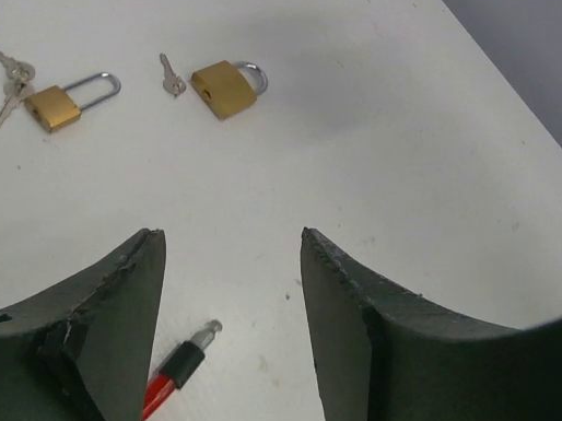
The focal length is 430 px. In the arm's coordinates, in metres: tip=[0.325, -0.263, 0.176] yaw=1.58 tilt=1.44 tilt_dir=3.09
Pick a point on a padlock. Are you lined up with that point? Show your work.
Padlock: at (220, 83)
Where the gripper would land if it went straight down: (139, 331)
Offset right in the picture ≈ 0.040 m
Offset up in the picture ≈ 0.206 m
Picture right, in the arm's axes = (cos(yaw), sin(yaw)) = (cos(1.58), sin(1.58)) = (-0.009, 1.000)
Picture up, in the arm's axes = (-sin(yaw), cos(yaw)) = (-1.000, -0.009)
Move = offset right * picture right + offset up * picture up = 0.040 * (-0.009, 1.000) + 0.206 * (-1.000, -0.009) = (-0.206, 0.038) m
New position = tip + move = (0.325, -0.263) + (-0.206, 0.038) = (0.119, -0.225) m
Length of the move = sqrt((-0.206)^2 + 0.038^2) = 0.209 m
Lined up (within 0.02 m)? 0.209 >= 0.02, so no
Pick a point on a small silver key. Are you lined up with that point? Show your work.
Small silver key: at (173, 84)
Where the gripper would land if it went straight down: (139, 331)
Offset right in the picture ≈ 0.002 m
Offset up in the picture ≈ 0.203 m
Picture right, in the arm's axes = (cos(yaw), sin(yaw)) = (cos(1.58), sin(1.58)) = (-0.009, 1.000)
Picture up, in the arm's axes = (-sin(yaw), cos(yaw)) = (-1.000, -0.009)
Move = offset right * picture right + offset up * picture up = 0.002 * (-0.009, 1.000) + 0.203 * (-1.000, -0.009) = (-0.203, 0.000) m
New position = tip + move = (0.325, -0.263) + (-0.203, 0.000) = (0.122, -0.263) m
Length of the move = sqrt((-0.203)^2 + 0.000^2) = 0.203 m
Lined up (within 0.02 m)? 0.203 >= 0.02, so no
